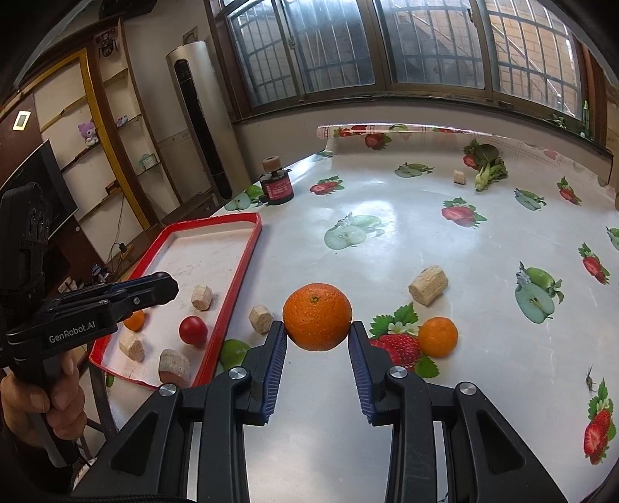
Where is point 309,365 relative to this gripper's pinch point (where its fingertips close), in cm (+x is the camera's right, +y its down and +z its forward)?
(-0.7, 5.3, 7.4)

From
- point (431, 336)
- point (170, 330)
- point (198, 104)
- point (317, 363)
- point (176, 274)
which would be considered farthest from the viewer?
point (198, 104)

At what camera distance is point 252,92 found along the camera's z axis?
1.729 m

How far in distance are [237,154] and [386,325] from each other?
2087 mm

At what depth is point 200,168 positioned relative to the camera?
1979mm

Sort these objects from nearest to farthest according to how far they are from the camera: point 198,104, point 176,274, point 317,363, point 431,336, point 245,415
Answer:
point 245,415
point 431,336
point 317,363
point 176,274
point 198,104

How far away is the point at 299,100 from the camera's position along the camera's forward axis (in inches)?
57.62

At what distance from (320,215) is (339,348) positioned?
0.243m

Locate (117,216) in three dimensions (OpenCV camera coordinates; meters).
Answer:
(-1.722, -0.432, 1.493)

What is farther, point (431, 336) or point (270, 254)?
point (270, 254)

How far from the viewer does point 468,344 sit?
17.8 centimetres

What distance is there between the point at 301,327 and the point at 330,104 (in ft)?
5.252

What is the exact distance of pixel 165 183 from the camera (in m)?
1.735

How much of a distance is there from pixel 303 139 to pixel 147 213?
1472 mm

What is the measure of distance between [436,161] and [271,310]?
50.5 cm

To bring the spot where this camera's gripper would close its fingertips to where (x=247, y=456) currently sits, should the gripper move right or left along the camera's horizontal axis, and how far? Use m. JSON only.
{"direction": "left", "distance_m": 0.057}

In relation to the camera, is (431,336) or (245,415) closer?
(245,415)

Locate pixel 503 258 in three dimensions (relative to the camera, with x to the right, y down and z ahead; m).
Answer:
(0.240, -0.010, 0.235)

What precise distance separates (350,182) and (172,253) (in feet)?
1.236

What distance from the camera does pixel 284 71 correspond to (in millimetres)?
1473

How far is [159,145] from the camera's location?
159.4 centimetres

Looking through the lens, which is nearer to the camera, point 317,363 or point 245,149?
point 317,363

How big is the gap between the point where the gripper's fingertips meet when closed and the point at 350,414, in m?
0.092

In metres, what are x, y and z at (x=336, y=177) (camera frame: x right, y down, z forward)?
(0.045, -0.198, 0.504)

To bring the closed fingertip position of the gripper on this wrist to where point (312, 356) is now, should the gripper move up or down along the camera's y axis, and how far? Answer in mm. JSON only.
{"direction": "down", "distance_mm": 47}

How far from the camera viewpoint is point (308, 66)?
132.1 centimetres

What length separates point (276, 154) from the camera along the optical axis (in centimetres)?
185.4
